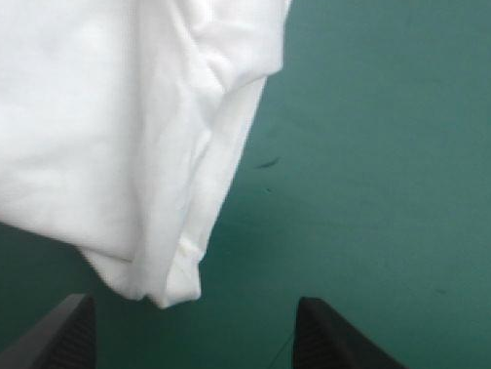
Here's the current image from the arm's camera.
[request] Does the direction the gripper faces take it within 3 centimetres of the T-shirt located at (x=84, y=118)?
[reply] no
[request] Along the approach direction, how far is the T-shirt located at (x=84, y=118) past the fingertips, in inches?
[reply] approx. 2.3 inches
